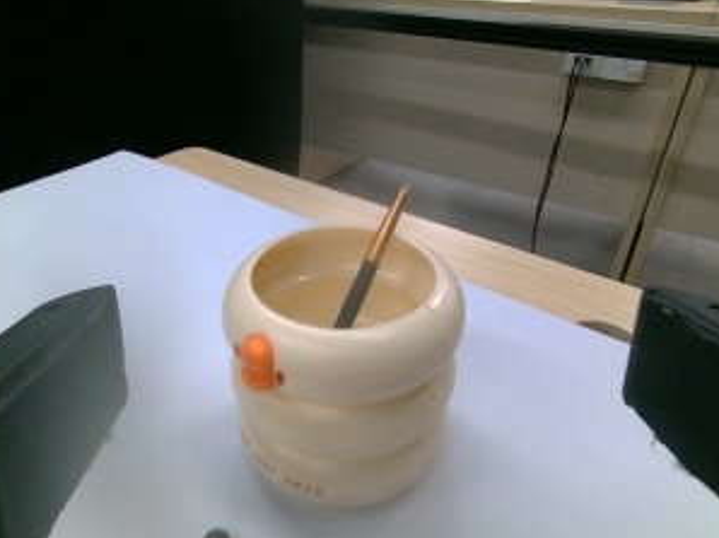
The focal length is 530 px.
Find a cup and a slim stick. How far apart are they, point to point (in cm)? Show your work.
Cup: pixel (343, 389), depth: about 19.0 cm
Slim stick: pixel (365, 283), depth: about 22.8 cm
Offset in the image plane: about 3.9 cm
Depth offset = 22.8 - 19.0 = 3.8 cm
Straight-line distance = sqrt(offset in the image plane^2 + depth offset^2) = sqrt(3.9^2 + 3.8^2) = 5.4 cm
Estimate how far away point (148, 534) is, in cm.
22.6
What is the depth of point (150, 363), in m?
0.318
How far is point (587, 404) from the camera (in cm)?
28.5
